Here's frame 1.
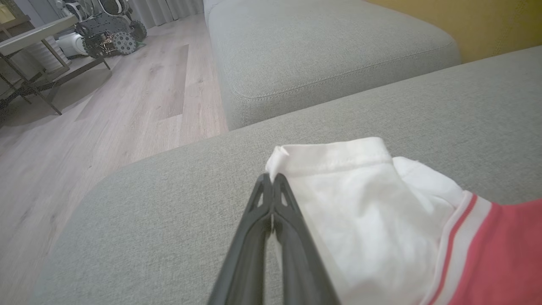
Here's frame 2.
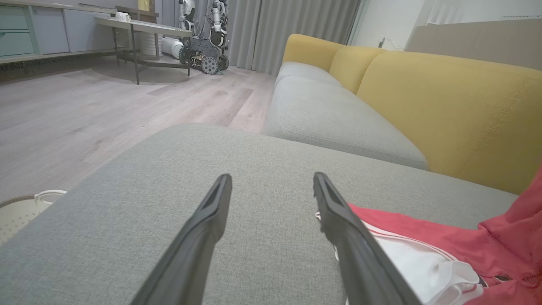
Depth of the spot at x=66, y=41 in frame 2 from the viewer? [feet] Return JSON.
{"value_ft": 5}
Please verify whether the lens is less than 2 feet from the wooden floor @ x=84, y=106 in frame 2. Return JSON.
{"value": false}
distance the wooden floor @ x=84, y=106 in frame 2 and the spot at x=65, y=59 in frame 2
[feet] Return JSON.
{"value_ft": 4}
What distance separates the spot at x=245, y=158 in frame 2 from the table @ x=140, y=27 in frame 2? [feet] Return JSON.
{"value_ft": 6}
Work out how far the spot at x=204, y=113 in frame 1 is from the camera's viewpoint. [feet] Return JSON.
{"value_ft": 3}
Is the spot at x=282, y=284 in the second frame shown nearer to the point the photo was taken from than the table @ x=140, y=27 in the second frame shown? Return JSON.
{"value": true}
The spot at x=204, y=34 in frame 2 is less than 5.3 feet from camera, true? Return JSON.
{"value": false}
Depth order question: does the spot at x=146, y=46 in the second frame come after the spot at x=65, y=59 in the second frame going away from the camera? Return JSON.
{"value": true}
